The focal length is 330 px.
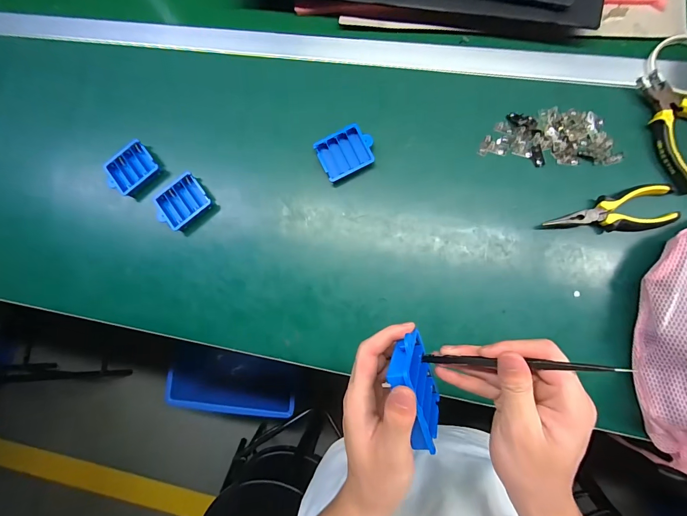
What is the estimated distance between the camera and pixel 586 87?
44.8 centimetres

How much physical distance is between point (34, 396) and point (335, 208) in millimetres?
1734

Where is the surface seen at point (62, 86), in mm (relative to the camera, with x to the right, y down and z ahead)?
(-444, -271, 527)

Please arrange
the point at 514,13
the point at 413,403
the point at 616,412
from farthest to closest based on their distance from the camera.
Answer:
the point at 514,13 > the point at 616,412 > the point at 413,403

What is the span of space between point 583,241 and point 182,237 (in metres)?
0.557

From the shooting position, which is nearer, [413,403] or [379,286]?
[413,403]

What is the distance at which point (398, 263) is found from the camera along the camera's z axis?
18.04 inches

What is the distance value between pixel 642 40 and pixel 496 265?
357 millimetres

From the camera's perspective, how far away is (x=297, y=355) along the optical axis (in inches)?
18.17

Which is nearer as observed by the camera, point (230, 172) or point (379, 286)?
point (379, 286)

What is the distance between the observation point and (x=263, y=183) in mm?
495

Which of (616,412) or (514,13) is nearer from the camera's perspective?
(616,412)

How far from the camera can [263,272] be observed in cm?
48.2

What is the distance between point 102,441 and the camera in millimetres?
1551

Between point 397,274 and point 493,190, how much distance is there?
6.80 inches

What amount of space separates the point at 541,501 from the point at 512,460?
0.032 m

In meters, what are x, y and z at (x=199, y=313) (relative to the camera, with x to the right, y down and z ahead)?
(-0.206, 0.079, 0.478)

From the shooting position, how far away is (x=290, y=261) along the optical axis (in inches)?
18.94

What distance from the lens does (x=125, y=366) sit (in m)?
1.346

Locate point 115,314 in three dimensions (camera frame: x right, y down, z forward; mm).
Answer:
(-332, 83, 485)

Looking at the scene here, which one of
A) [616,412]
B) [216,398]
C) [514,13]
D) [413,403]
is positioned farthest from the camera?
[216,398]

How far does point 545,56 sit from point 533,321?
1.230 ft

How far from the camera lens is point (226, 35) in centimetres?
51.6
